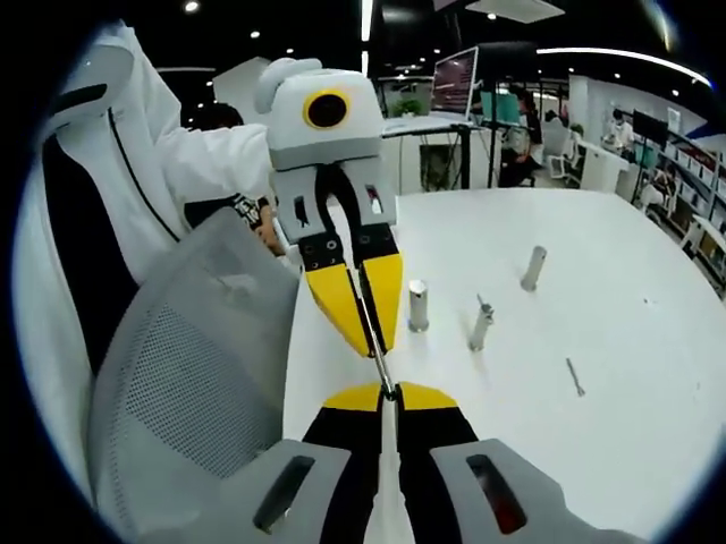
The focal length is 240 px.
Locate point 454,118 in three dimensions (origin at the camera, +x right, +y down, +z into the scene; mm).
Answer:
(226, -475, 579)

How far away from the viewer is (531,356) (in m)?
0.223

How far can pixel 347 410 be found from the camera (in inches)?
3.13

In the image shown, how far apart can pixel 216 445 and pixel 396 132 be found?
2.312 feet

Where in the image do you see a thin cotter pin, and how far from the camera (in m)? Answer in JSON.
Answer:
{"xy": [374, 346], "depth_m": 0.110}

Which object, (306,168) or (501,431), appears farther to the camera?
(501,431)

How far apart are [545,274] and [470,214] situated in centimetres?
21.9

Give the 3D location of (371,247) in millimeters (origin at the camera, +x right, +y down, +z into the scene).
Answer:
(-4, -16, 127)

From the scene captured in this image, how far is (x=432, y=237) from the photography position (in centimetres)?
42.4

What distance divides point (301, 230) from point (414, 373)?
0.183 m

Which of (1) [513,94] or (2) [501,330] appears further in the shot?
(1) [513,94]

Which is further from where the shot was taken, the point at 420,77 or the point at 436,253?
the point at 420,77

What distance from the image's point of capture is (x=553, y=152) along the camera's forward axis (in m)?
1.954

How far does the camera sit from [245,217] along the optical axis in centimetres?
77.7

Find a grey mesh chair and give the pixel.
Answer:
(194, 387)

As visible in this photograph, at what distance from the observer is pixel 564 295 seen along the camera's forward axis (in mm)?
279

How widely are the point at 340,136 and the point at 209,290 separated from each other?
220 millimetres

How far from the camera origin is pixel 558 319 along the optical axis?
25.2 cm

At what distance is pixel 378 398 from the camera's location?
9.4cm
